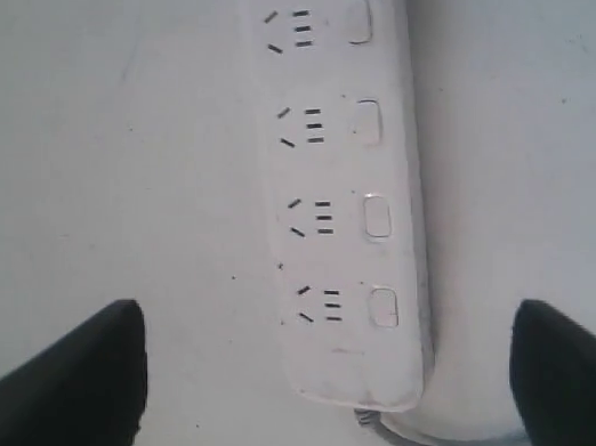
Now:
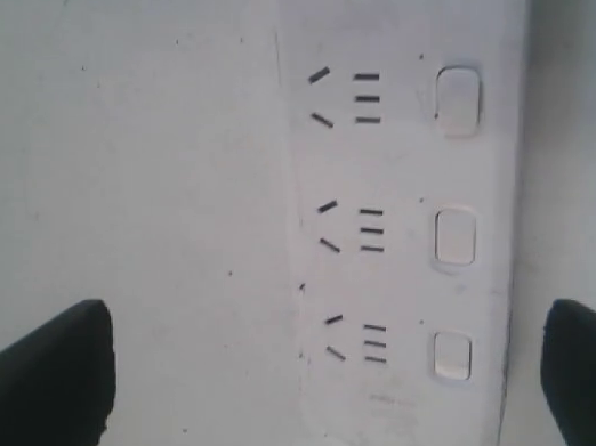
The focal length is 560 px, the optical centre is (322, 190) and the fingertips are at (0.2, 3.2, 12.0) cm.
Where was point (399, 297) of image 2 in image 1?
[345, 265]
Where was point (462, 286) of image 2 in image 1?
[385, 251]
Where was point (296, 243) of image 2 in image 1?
[274, 234]
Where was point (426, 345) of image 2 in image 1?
[366, 301]
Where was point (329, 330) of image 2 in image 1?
[300, 299]
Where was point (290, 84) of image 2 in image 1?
[265, 121]
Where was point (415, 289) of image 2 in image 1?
[355, 258]
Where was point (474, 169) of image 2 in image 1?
[382, 167]
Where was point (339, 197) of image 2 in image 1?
[301, 196]
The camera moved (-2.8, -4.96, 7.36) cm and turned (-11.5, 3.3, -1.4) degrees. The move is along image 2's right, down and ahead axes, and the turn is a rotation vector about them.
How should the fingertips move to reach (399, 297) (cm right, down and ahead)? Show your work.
Same point in image 1: (345, 265)
Lens distortion: small
With the camera's turn undone = (345, 265) rotated by (11.5, -3.3, 1.4) degrees = (312, 152)
Shift in y = 152 − 297 = -145 px
Pixels from centre = 152 − 190 = -38 px
Depth = (focal length × move down − pixels from centre × move ahead) ÷ shift = (560 × (-4.96) − (-38) × 7.36) ÷ (-145) = (-2777.6 − (-279.68)) ÷ (-145) = -2497.92 ÷ (-145) = 17.2 cm
Right of the camera = (x − centre x) × depth ÷ focal length = (399 − 322) × 17.2 ÷ 560 = 2.4 cm
Down from the camera = (y − centre y) × depth ÷ focal length = (297 − 190) × 17.2 ÷ 560 = 3.3 cm
From the fingertips = (right, down, depth) − fingertips = (2.4, 3.3, 17.2) − (0.2, 3.2, 12.0) = (2.2, 0.1, 5.2) cm
Would closing now pinch that exact spot? no
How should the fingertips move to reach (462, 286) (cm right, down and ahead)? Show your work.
Same point in image 1: (385, 251)
Lens distortion: small
With the camera's turn undone = (385, 251) rotated by (11.5, -3.3, 1.4) degrees = (352, 139)
Shift in y = 139 − 286 = -147 px
Pixels from centre = 139 − 190 = -51 px
Depth = (focal length × move down − pixels from centre × move ahead) ÷ shift = (560 × (-4.96) − (-51) × 7.36) ÷ (-147) = (-2777.6 − (-375.36)) ÷ (-147) = -2402.24 ÷ (-147) = 16.3 cm
Right of the camera = (x − centre x) × depth ÷ focal length = (462 − 322) × 16.3 ÷ 560 = 4.1 cm
Down from the camera = (y − centre y) × depth ÷ focal length = (286 − 190) × 16.3 ÷ 560 = 2.8 cm
From the fingertips = (right, down, depth) − fingertips = (4.1, 2.8, 16.3) − (0.2, 3.2, 12.0) = (3.9, -0.4, 4.3) cm
Would closing now pinch that exact spot? no
